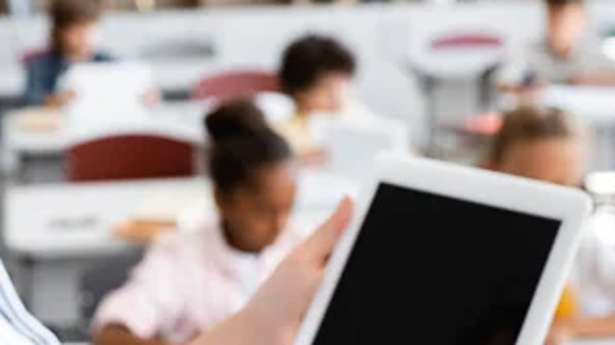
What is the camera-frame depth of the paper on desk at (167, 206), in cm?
343.1
